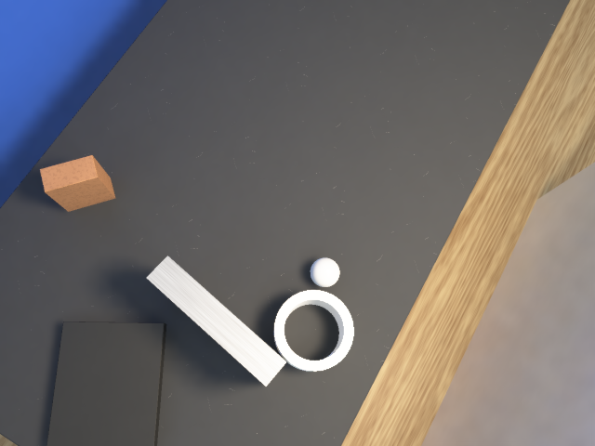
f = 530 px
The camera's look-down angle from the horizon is 74 degrees.
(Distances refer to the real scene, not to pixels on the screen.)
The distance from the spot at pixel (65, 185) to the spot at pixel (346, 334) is 16 inches.
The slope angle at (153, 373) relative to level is 0 degrees.
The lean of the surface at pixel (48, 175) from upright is 90 degrees.
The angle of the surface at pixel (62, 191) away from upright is 1 degree.
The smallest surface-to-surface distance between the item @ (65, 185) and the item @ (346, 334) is 11 inches.
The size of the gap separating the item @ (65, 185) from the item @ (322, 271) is 12 inches.
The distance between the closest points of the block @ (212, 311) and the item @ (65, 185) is 6 inches.
